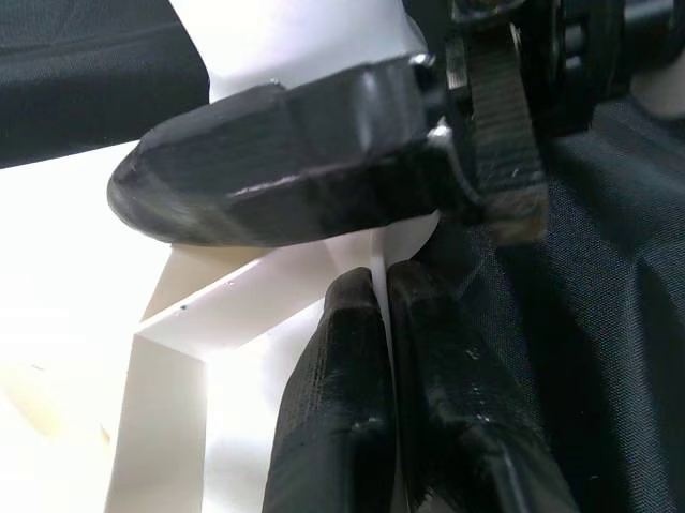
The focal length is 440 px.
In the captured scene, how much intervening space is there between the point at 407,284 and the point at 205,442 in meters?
0.085

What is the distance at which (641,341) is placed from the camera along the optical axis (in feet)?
0.347

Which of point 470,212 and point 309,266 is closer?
point 470,212

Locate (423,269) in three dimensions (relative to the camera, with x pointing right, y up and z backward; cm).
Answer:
(1.7, -0.3, -9.2)

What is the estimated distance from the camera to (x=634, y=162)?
120 millimetres

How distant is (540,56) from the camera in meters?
0.081

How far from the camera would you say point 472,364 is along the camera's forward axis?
0.201 feet

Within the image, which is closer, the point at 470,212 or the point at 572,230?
the point at 470,212

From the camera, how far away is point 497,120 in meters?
0.070

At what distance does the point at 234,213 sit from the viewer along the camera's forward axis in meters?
0.060

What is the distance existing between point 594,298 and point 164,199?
0.346ft

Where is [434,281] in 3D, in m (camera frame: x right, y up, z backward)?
(0.018, -0.005, -0.085)

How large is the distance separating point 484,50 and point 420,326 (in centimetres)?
5.3

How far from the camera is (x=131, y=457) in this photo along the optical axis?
9.5 cm

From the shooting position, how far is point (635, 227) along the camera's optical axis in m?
0.114

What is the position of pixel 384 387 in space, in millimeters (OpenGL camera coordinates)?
(6, -19, -62)

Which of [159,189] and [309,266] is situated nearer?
[159,189]

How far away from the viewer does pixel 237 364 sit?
135mm

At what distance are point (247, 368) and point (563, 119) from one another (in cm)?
10.9

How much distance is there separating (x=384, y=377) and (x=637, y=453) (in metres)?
0.077
